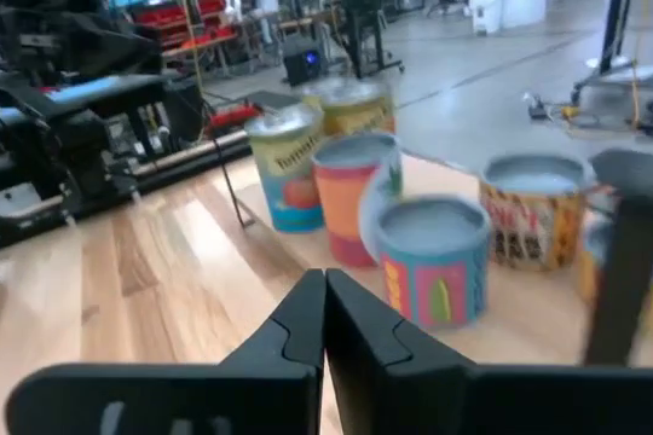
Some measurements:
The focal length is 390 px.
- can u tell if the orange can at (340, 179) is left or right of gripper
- Right
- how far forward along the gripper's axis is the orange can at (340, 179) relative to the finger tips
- Roughly 16.2 centimetres
